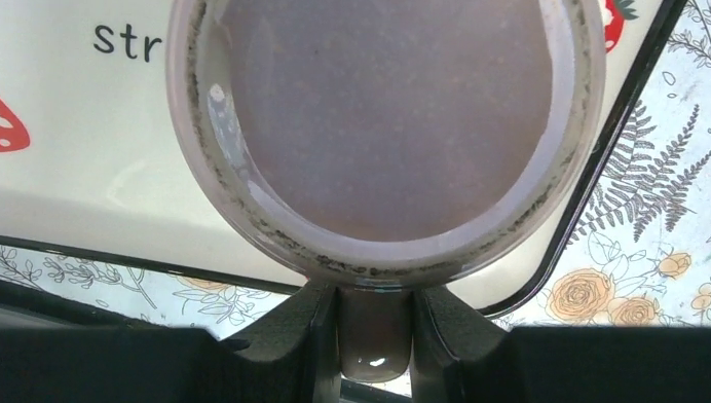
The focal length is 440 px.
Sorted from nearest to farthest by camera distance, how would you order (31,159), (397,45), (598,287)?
1. (397,45)
2. (31,159)
3. (598,287)

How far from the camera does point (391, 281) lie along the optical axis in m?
0.091

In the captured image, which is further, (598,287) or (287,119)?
(598,287)

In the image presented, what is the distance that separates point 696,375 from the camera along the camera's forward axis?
0.030m

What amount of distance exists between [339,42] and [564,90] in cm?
4.3

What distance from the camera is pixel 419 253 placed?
86mm

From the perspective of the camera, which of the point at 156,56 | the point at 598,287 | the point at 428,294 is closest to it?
the point at 428,294

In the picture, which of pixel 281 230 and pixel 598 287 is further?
pixel 598 287

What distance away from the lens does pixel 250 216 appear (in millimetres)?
85

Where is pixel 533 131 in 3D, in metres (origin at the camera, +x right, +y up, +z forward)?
(0.034, 0.013, 0.081)

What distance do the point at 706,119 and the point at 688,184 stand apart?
35 mm

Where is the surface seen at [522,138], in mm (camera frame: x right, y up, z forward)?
(31, 12, 81)

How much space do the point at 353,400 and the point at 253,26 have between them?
26.9 cm

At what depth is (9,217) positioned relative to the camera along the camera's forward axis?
22.5cm

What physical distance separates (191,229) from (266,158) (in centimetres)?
16.1

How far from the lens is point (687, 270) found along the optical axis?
245mm

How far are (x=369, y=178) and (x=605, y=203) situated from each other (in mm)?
194

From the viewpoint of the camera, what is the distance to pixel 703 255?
0.241 metres

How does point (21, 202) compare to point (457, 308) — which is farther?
point (21, 202)

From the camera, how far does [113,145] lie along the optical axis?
21.1 centimetres

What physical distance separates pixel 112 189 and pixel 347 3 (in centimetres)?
18.6

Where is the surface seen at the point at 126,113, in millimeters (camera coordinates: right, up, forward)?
(-102, 39, 205)

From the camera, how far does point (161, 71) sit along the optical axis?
0.646 ft
